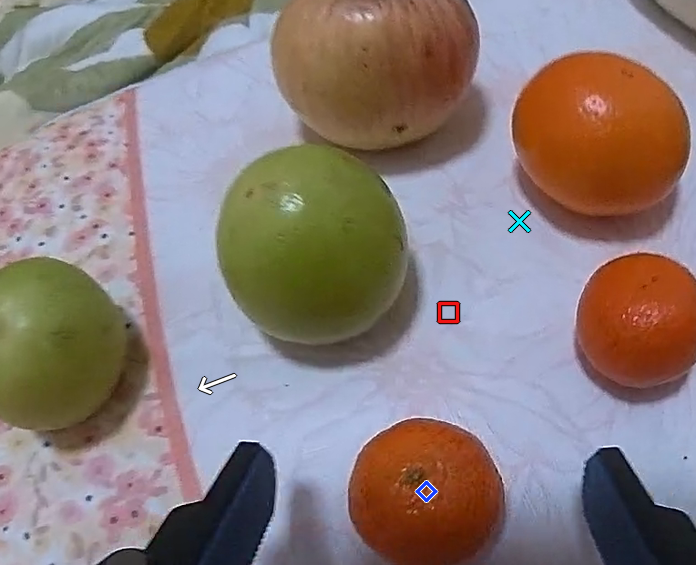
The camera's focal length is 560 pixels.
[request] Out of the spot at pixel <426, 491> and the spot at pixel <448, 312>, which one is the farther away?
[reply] The spot at pixel <448, 312>.
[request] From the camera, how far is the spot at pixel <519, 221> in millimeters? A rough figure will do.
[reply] 182 mm.
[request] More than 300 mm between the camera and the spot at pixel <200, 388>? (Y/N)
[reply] N.
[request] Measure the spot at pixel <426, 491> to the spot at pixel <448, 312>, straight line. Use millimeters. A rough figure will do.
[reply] 67 mm.
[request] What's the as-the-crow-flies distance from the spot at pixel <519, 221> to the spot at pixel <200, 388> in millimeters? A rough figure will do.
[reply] 116 mm.
